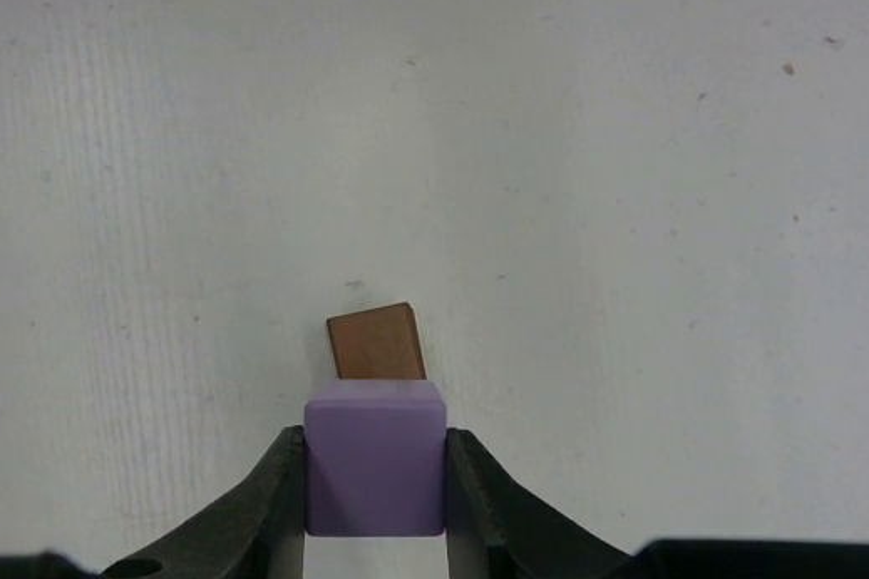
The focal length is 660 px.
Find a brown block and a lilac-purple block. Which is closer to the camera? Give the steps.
Brown block: at (377, 343), depth ≈ 22.7 cm
Lilac-purple block: at (374, 466), depth ≈ 13.4 cm
Comparison: 13.4 < 22.7
Closer to the camera: lilac-purple block
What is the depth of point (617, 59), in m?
0.293
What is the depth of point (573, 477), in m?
0.290
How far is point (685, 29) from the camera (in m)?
0.296
